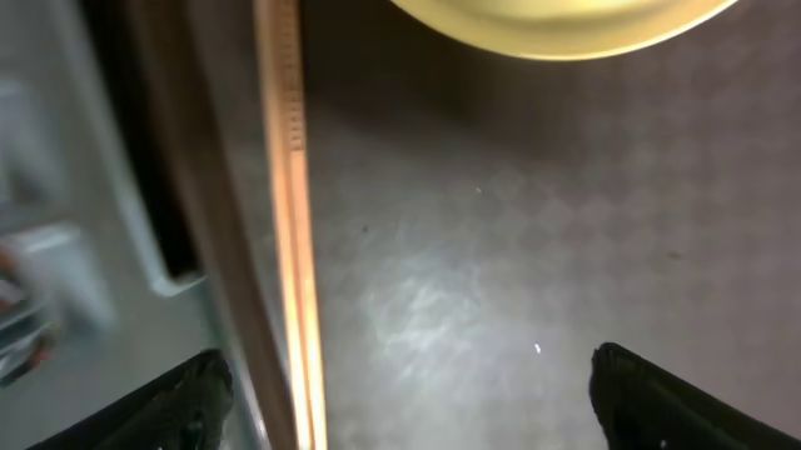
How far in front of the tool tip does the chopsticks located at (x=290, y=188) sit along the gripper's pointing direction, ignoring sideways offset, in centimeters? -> 7.6 centimetres.
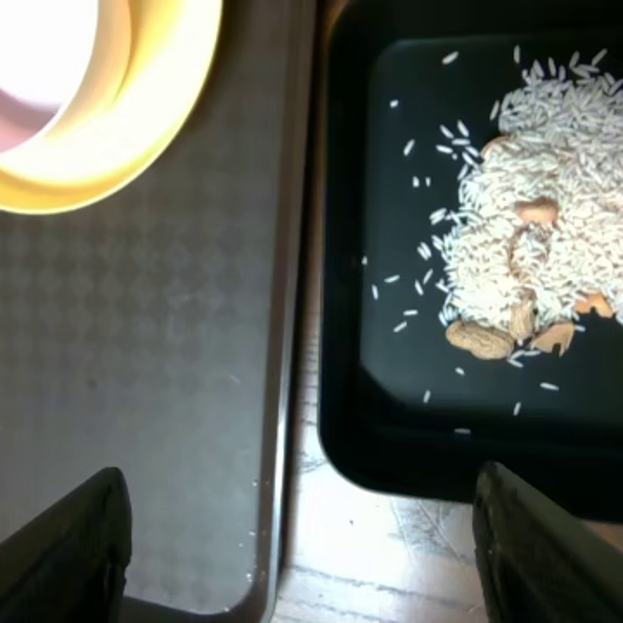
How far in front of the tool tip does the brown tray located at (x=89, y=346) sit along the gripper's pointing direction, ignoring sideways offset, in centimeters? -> 18.0 centimetres.
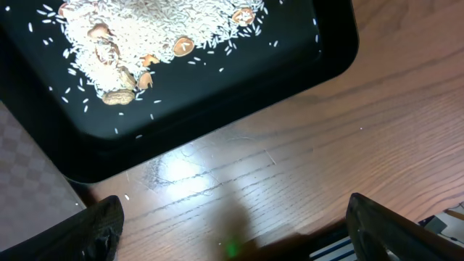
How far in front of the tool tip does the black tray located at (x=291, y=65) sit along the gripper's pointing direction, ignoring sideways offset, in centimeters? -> 16.3 centimetres.
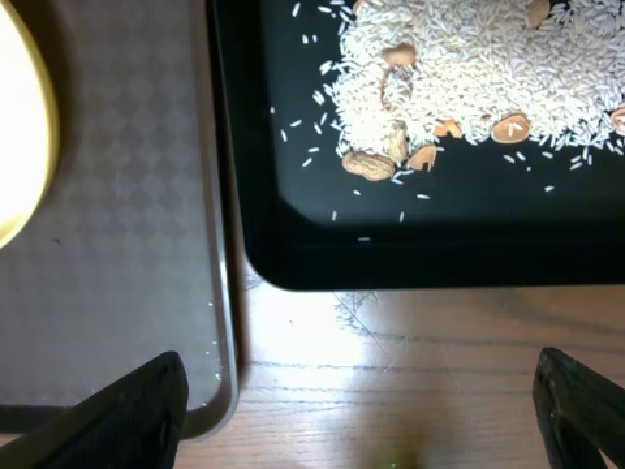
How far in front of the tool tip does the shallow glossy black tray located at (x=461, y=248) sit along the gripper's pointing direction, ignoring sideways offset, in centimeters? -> 14.1 centimetres.
